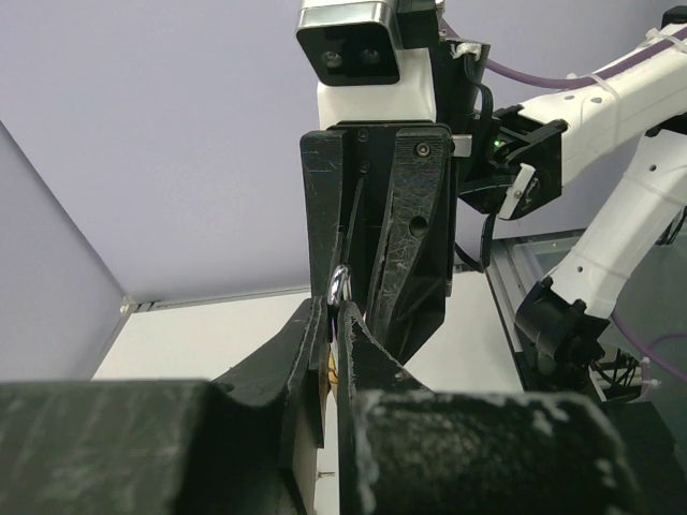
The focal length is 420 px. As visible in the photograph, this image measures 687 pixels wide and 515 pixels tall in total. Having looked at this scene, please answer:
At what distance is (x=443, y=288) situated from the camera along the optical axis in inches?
8.58

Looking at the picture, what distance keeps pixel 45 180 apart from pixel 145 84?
28.5cm

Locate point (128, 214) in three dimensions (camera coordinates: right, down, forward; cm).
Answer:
(-41.0, -8.9, 77.8)

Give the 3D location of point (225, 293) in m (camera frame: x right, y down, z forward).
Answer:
(-0.262, 0.068, 0.901)

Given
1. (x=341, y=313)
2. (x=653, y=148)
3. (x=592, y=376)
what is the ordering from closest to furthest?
1. (x=341, y=313)
2. (x=653, y=148)
3. (x=592, y=376)

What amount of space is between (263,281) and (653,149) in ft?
2.244

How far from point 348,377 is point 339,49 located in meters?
0.148

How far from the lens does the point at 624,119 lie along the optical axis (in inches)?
12.63

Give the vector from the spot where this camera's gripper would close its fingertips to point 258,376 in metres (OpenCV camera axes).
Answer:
(-0.013, 0.006, -0.069)

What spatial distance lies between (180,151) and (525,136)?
0.578 metres

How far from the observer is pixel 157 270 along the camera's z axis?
0.869 metres

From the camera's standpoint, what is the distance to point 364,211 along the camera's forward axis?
20.4 centimetres

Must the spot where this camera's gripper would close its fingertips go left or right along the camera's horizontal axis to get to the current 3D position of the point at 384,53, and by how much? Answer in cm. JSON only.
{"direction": "right", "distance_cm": 2.0}

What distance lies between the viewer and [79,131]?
0.678m

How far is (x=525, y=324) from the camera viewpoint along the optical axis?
49.8 cm

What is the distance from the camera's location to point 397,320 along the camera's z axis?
190mm

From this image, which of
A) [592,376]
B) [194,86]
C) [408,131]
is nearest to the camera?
[408,131]

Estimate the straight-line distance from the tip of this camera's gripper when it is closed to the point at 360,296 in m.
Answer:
0.046

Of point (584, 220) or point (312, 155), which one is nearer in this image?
point (312, 155)

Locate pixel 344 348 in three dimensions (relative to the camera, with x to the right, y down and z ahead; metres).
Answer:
(-0.001, 0.020, 0.099)

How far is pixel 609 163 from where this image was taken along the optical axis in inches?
26.66

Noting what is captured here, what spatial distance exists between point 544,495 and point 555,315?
488 millimetres

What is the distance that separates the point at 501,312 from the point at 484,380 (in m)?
0.131

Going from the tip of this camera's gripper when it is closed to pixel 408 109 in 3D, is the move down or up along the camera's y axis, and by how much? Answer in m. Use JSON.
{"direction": "up", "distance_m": 0.088}

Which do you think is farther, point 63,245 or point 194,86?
point 63,245

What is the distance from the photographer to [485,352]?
2.013 feet
